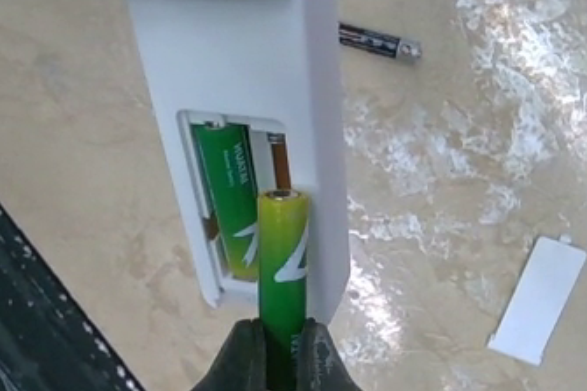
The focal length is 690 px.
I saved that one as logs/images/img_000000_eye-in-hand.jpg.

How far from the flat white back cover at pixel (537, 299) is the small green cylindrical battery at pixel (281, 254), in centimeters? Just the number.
23.1
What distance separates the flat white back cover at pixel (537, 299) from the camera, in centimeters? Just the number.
33.0
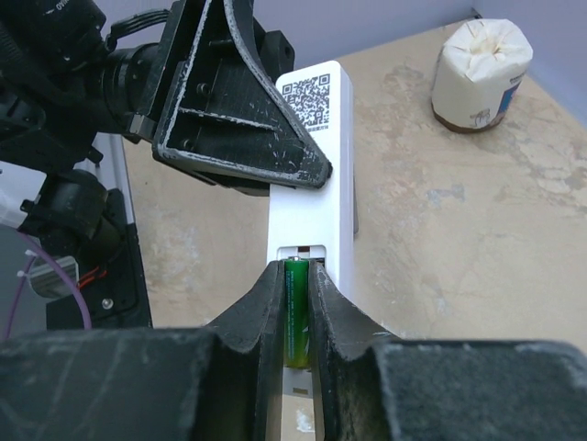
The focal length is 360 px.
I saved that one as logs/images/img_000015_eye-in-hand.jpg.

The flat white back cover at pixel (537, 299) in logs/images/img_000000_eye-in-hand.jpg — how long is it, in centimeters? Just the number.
6.3
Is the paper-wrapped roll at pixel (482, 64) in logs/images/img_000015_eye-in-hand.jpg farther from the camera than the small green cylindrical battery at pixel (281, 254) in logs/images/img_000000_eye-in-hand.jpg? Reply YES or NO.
YES.
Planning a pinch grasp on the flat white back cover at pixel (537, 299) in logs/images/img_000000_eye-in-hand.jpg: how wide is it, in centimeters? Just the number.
2.4
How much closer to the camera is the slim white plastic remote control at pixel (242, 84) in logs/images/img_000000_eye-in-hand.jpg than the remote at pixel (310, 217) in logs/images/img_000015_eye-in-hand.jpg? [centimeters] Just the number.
2.6
